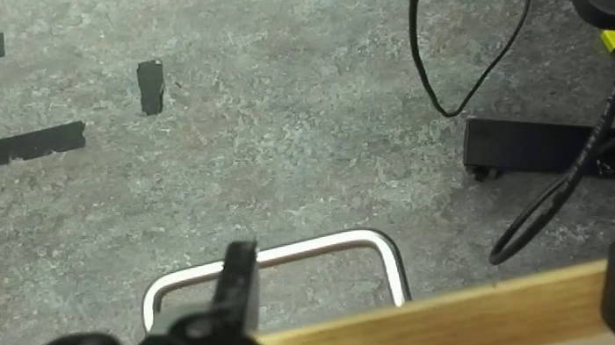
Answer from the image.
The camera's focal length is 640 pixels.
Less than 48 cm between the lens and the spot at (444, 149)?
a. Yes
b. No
b.
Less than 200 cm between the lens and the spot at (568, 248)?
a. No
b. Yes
b.
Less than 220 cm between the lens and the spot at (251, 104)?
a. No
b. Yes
b.
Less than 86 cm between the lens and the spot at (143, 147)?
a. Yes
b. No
b.
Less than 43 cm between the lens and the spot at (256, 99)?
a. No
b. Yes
a.
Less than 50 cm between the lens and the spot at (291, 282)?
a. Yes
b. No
b.
